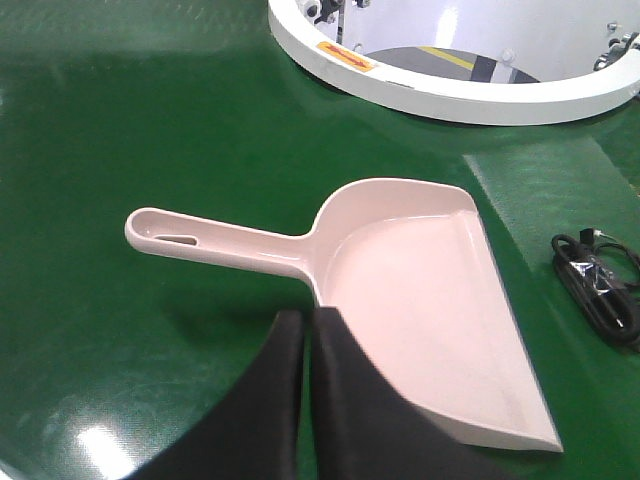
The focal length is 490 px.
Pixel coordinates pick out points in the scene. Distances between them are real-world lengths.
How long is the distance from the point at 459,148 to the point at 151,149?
13.11 inches

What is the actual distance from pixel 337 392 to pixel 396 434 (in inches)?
0.57

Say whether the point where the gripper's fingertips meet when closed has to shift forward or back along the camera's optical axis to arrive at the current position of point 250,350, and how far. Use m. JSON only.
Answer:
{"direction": "forward", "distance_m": 0.244}

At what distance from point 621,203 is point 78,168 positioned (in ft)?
1.781

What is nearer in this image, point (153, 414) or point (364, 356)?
point (364, 356)

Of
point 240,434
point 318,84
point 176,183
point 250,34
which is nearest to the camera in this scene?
point 240,434

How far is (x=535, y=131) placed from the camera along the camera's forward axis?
57.1 centimetres

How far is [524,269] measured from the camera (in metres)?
0.432

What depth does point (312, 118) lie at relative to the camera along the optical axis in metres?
0.577

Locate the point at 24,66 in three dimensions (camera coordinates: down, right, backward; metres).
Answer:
(-0.191, -0.356, -0.631)

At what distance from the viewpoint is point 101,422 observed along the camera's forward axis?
1.059 ft

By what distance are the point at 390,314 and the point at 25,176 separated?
371 millimetres

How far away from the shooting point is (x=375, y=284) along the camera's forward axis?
40.8 cm

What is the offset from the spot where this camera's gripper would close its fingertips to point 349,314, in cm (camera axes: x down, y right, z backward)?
(4.6, 3.3, -26.6)

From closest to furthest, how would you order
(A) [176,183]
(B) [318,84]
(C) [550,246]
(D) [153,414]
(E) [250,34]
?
(D) [153,414] < (C) [550,246] < (A) [176,183] < (B) [318,84] < (E) [250,34]

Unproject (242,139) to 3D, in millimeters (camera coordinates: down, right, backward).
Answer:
(-86, -71, -546)

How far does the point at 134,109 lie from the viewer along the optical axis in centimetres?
57.6

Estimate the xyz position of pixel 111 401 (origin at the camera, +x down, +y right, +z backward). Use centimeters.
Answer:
(12.3, -13.0, -33.3)

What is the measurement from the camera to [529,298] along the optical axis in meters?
0.411

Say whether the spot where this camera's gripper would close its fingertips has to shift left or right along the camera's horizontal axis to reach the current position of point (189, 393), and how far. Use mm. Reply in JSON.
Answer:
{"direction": "left", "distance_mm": 80}

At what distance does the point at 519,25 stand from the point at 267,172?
75.6 cm

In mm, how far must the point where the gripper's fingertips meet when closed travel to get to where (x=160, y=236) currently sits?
225

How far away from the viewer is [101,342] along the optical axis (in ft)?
1.192

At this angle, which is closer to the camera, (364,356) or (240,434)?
(240,434)

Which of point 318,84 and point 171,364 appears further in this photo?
point 318,84

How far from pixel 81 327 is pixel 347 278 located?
0.207 meters

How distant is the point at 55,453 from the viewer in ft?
1.012
